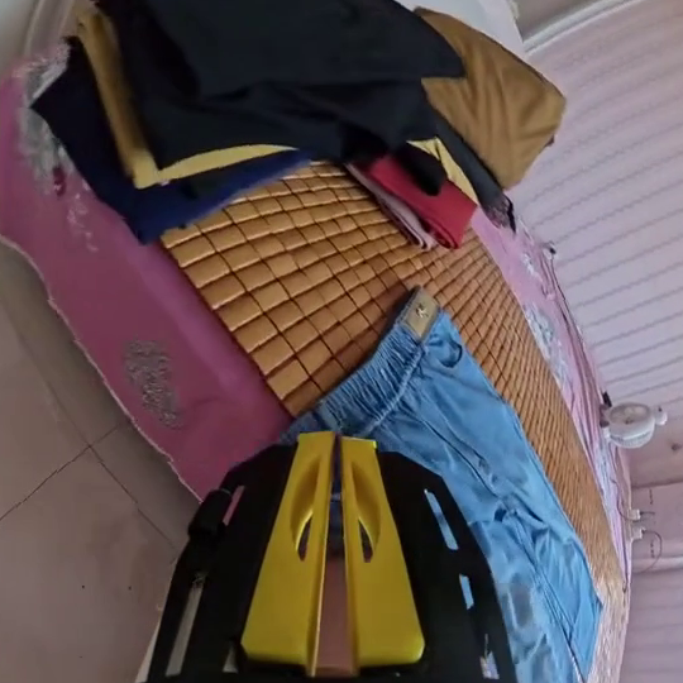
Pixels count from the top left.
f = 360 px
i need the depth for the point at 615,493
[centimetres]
Approximately 139.0 centimetres.

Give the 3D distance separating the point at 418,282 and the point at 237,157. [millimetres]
It comes to 396 millimetres.

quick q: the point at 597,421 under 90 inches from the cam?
yes

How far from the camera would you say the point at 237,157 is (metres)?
Approximately 0.325 metres.

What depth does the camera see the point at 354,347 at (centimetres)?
I'd estimate 44.0 centimetres.

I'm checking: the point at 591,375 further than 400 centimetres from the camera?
no

